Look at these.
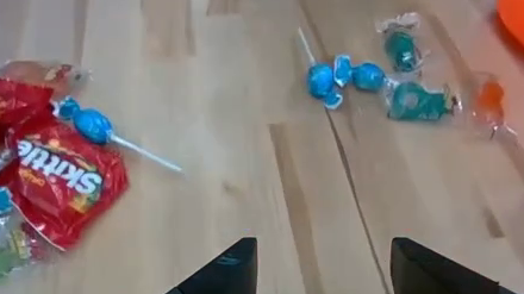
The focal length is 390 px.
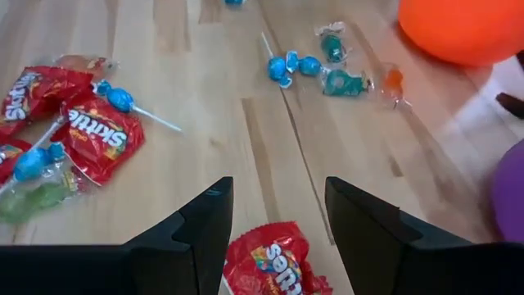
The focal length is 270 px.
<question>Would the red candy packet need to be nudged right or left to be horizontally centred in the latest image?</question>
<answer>right</answer>
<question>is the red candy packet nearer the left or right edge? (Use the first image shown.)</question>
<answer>left</answer>
